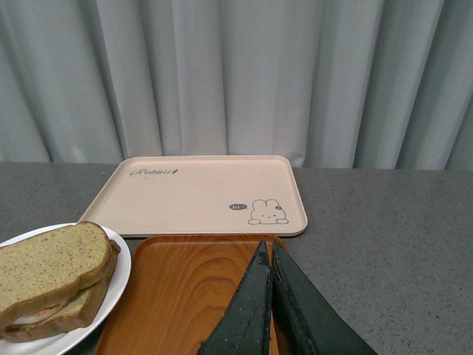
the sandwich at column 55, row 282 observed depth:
30 cm.
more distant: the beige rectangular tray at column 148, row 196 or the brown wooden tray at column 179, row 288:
The beige rectangular tray.
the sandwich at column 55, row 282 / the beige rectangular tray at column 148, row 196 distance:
27 cm.
